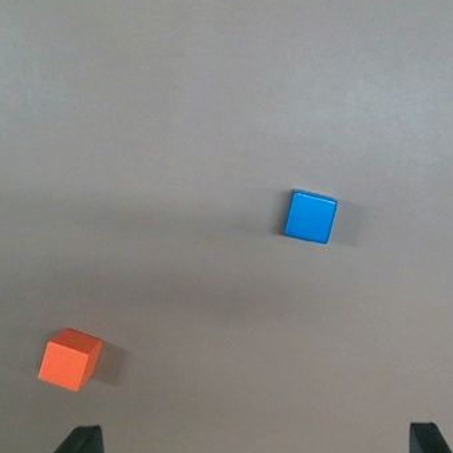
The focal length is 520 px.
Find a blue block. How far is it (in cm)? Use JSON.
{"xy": [312, 211], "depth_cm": 57.5}
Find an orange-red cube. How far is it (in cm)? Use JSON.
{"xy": [71, 354], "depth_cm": 60.4}
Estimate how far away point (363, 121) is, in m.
0.600
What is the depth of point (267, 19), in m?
0.582
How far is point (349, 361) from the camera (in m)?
0.652
